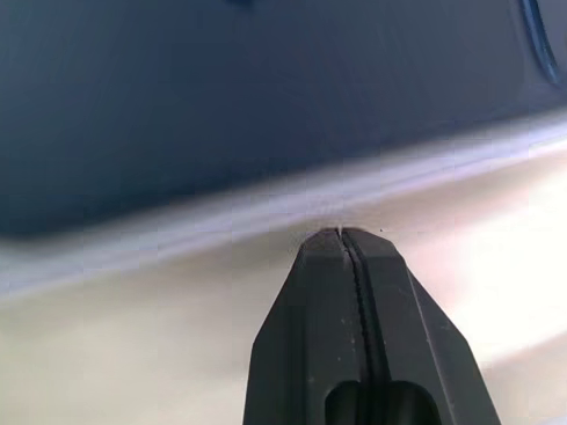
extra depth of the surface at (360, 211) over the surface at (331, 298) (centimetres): 2.6
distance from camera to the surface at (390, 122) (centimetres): 9.0
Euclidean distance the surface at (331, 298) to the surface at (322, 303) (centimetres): 0.2
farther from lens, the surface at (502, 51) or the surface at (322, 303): surface at (502, 51)
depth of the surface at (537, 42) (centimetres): 9.7
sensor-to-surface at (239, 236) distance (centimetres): 8.6
